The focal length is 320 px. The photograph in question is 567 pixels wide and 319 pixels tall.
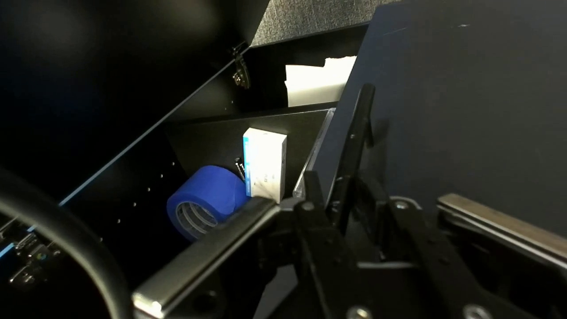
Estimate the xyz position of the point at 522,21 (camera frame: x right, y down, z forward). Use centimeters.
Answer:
(29.6, -17.4, 40.6)

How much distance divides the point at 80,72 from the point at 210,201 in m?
0.226

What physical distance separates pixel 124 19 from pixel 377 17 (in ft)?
1.419

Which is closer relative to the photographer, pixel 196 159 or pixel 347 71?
pixel 196 159

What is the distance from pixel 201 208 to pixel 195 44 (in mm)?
286

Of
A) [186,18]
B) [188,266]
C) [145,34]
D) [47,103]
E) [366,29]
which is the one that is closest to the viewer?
[188,266]

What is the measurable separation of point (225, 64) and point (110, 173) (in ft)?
1.194

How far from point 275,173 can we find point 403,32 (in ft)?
0.956

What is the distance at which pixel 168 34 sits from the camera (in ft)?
1.611

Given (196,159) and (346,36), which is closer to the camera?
(196,159)

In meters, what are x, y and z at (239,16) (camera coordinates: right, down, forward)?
(-0.092, -0.297, 0.668)

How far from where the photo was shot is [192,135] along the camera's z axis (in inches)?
19.53

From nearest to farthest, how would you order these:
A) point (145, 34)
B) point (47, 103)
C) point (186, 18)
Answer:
point (47, 103) < point (145, 34) < point (186, 18)

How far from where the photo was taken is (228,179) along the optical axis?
1.651 feet

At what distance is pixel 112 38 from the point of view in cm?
40.1

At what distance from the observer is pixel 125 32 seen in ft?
1.363

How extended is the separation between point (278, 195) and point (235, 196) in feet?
0.215

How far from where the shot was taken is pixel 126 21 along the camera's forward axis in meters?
0.411

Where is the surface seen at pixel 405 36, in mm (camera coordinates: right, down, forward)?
(177, -181, 475)

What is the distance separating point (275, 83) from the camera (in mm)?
803

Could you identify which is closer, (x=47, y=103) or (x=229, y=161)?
(x=47, y=103)

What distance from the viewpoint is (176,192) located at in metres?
0.490

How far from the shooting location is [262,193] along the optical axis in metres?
0.500
